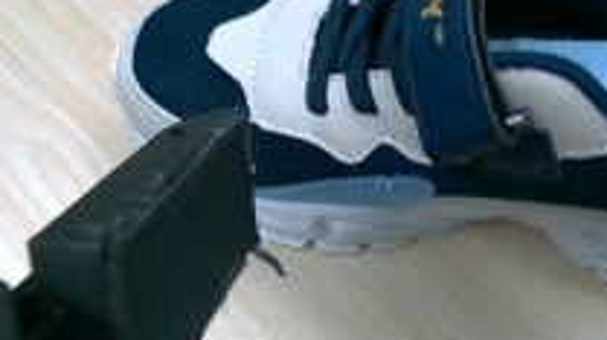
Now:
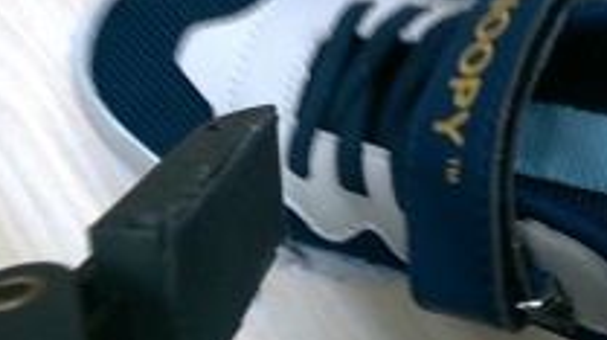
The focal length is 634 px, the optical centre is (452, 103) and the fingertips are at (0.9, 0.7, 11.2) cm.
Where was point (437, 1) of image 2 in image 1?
out of view
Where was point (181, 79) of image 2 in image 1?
[212, 67]
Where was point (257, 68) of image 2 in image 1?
[273, 47]
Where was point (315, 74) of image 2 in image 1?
[320, 40]
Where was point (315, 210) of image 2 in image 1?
[334, 139]
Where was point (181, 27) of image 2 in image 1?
[208, 29]
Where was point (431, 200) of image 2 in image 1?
[428, 69]
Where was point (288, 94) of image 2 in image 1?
[301, 61]
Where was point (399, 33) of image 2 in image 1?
out of view
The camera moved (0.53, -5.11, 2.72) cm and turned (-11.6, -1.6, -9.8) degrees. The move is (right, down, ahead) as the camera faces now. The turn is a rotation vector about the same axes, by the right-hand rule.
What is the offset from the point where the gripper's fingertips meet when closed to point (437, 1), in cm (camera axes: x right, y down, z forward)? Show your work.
Same point in image 1: out of view, so can't triangulate
Estimated depth: about 14.4 cm
Right of the camera = (x - centre x) * depth / focal length = (437 - 452) * 14.4 / 634 = -0.3 cm
Down from the camera = (y - centre y) * depth / focal length = (1 - 103) * 14.4 / 634 = -2.3 cm
Offset = (right, down, depth) - fingertips = (-0.3, -2.3, 14.4) - (0.9, 0.7, 11.2) = (-1.2, -3.0, 3.2) cm
Would closing now pinch that exact spot? no
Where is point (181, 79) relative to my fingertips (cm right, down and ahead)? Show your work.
Same point in image 1: (212, 67)
Lens distortion: small
Without the rotation = (212, 67) rotated by (11.6, 1.6, 9.8) degrees = (244, -104)
Shift in y = -104 - 79 = -183 px
Pixels from centre = -104 - 103 = -207 px
Depth = (focal length * move down - pixels from centre * move ahead) / shift = (634 * (-5.11) - (-207) * 2.72) / (-183) = (-3239.74 - (-563.04)) / (-183) = -2676.7 / (-183) = 14.6 cm
Right of the camera = (x - centre x) * depth / focal length = (181 - 452) * 14.6 / 634 = -6.2 cm
Down from the camera = (y - centre y) * depth / focal length = (79 - 103) * 14.6 / 634 = -0.6 cm
Offset = (right, down, depth) - fingertips = (-6.2, -0.6, 14.6) - (0.9, 0.7, 11.2) = (-7.1, -1.3, 3.4) cm
Would closing now pinch that exact spot? no
